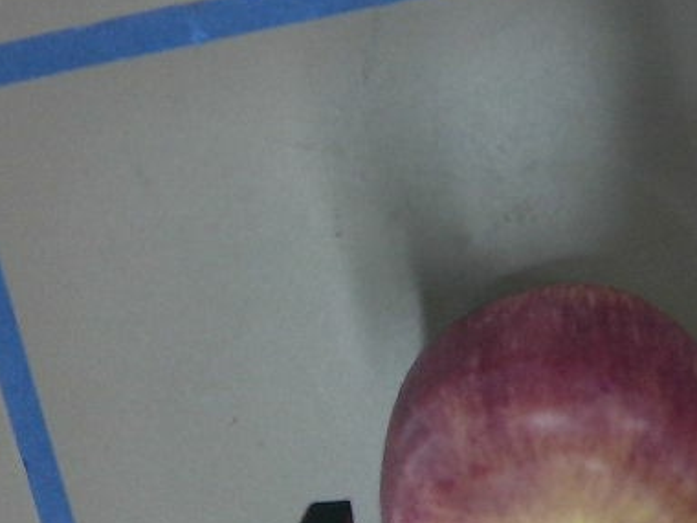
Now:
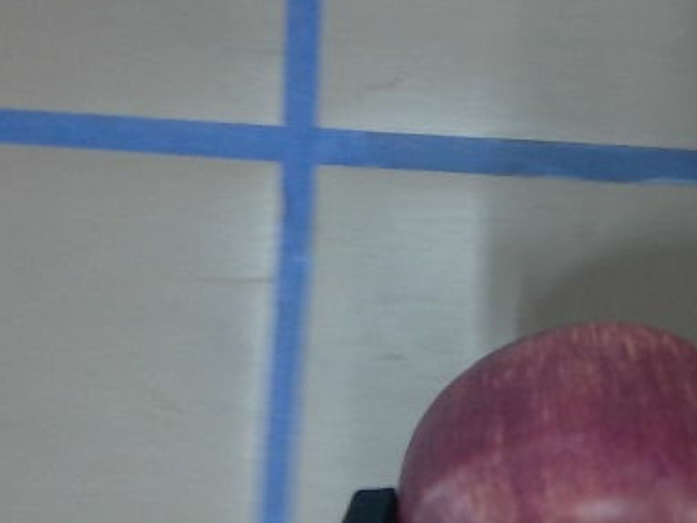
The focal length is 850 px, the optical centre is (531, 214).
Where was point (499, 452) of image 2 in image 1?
moved
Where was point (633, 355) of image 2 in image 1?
moved
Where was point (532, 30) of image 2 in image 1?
out of view
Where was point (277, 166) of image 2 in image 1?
out of view
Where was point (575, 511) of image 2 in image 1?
moved
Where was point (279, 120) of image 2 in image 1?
out of view
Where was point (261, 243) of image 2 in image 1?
out of view
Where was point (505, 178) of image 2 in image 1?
out of view
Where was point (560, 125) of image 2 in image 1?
out of view
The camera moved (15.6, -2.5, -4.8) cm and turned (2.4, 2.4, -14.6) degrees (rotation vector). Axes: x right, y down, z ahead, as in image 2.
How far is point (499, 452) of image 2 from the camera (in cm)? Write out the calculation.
In image 1: it moved, so can't triangulate
Depth ≈ 12.5 cm
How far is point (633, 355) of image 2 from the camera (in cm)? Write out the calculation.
In image 1: it moved, so can't triangulate
Depth ≈ 14.1 cm
